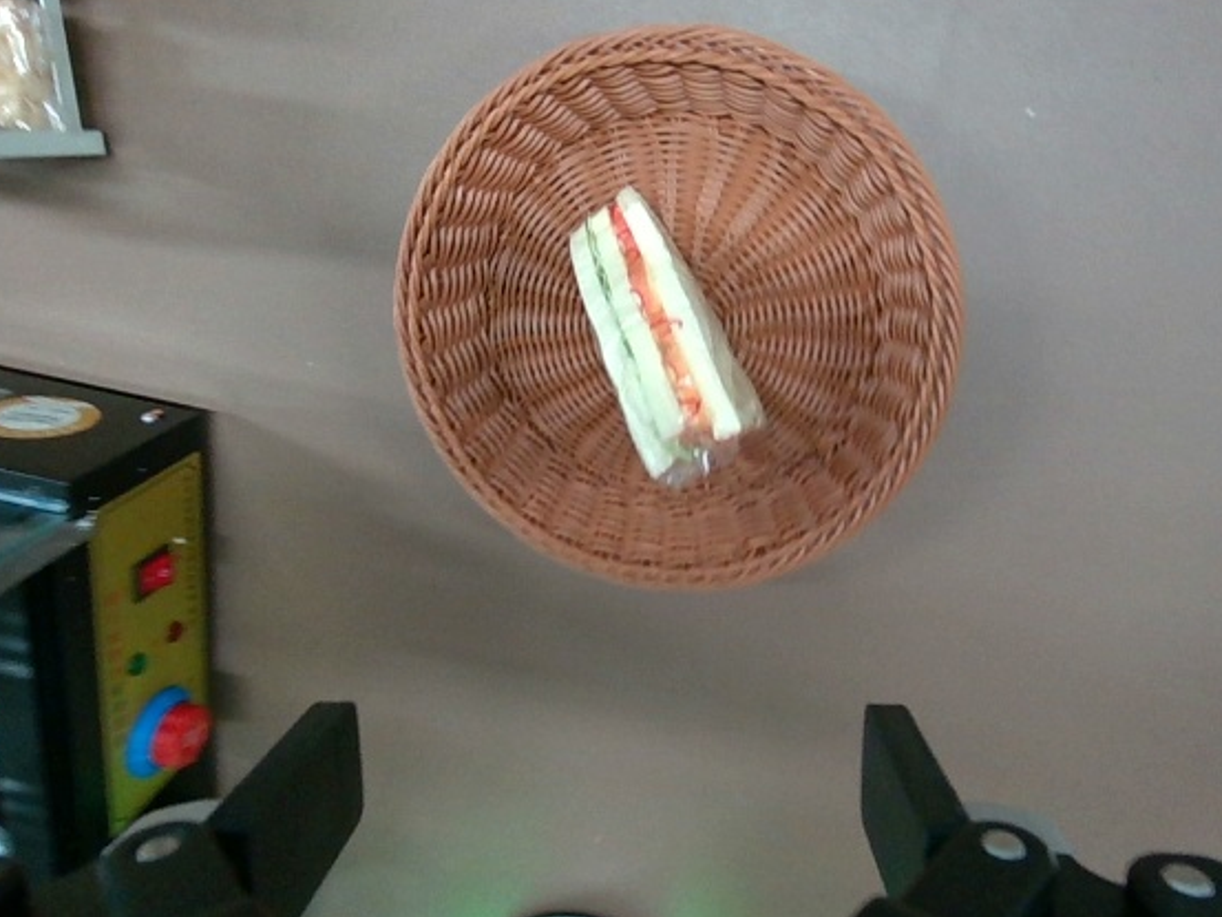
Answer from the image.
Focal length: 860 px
Estimate the distance from the camera to the reddish-brown woven basket seen at (x=854, y=233). (Unit: m) Answer: 0.456 m
Of the red button seen at (x=160, y=573) and the sandwich seen at (x=659, y=336), which is a longer way from the camera? Answer: The red button
Determine the physical width of the reddish-brown woven basket seen at (x=854, y=233). (Unit: m) Answer: 0.289 m
